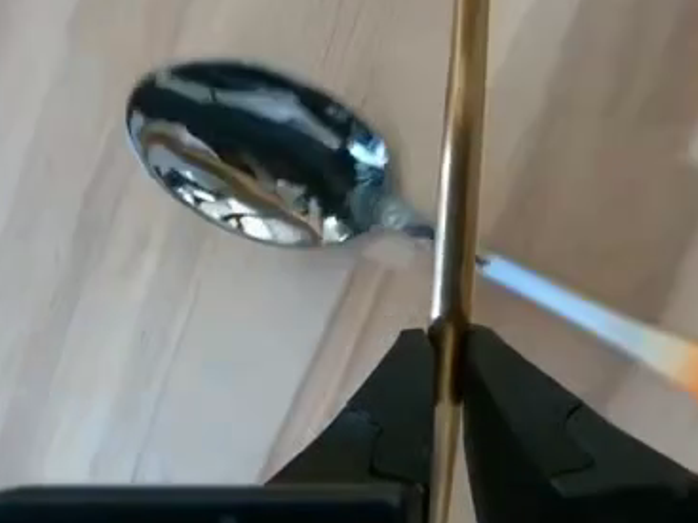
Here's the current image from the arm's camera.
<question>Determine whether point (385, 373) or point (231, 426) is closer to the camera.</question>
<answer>Point (385, 373).</answer>
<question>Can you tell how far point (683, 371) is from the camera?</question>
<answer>5.4 in.</answer>
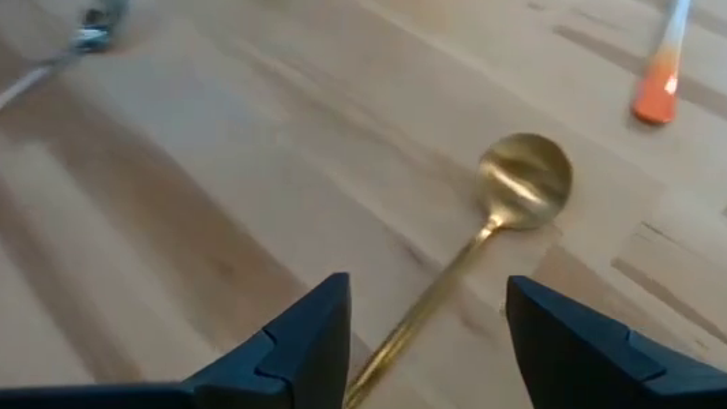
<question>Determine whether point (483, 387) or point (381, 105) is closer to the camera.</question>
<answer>Point (483, 387).</answer>
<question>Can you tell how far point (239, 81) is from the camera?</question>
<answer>9.8 in.</answer>
